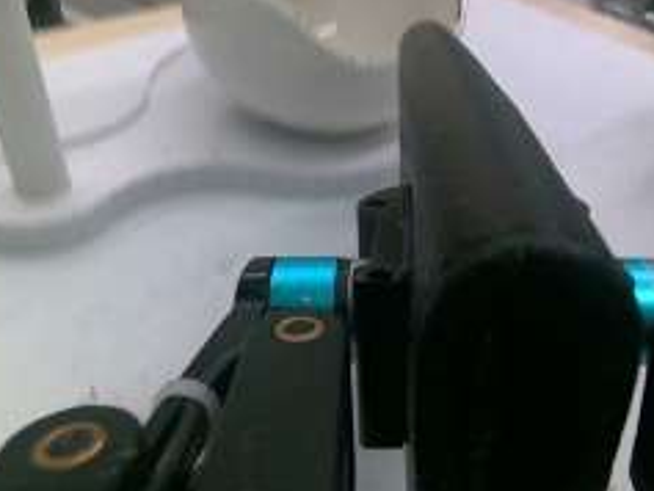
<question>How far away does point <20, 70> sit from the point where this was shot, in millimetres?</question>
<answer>Approximately 227 millimetres</answer>
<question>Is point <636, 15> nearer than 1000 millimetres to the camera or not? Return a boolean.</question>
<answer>False</answer>
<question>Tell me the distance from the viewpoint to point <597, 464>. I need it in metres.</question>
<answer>Approximately 0.069 metres</answer>
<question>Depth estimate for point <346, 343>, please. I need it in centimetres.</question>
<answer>Approximately 7.5 centimetres</answer>
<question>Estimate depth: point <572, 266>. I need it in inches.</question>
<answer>Approximately 2.5 inches</answer>
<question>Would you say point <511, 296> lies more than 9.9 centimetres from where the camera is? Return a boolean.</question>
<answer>False</answer>
